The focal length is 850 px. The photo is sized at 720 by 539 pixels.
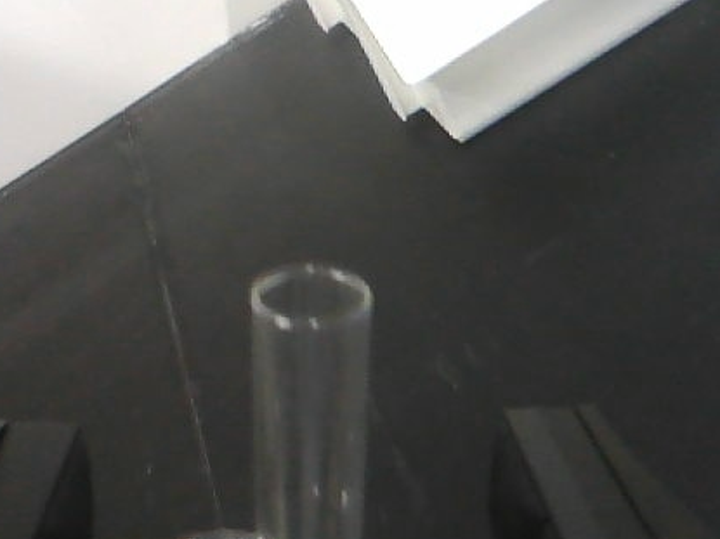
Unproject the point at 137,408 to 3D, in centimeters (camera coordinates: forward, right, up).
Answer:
(37.9, -10.0, -6.3)

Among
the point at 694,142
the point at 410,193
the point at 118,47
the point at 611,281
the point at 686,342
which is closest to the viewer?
the point at 686,342

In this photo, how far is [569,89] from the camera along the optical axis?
39.5 cm

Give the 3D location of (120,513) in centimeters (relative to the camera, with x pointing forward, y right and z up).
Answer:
(33.8, -9.6, -9.8)

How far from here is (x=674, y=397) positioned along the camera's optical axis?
0.879ft

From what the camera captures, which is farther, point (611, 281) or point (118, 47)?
point (118, 47)

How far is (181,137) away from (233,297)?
7.47 inches

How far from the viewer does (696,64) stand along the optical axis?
1.211 feet

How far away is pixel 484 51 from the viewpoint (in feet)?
1.167

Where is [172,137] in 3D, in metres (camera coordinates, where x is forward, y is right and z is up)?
(0.562, -0.125, 0.088)

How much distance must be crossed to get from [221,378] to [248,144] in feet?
0.594

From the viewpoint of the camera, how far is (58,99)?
0.585 meters

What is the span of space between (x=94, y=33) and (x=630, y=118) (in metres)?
0.369

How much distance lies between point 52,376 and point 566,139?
0.275 metres

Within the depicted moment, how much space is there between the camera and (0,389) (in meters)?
0.444

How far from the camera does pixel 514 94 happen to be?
380mm

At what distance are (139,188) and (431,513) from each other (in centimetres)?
32.9

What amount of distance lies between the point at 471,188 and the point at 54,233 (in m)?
0.297

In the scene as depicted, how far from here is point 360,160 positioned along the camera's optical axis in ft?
1.435

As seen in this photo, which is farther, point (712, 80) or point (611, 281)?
point (712, 80)

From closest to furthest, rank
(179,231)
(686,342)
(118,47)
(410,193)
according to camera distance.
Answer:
1. (686,342)
2. (410,193)
3. (179,231)
4. (118,47)

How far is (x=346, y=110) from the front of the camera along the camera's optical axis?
0.477 m
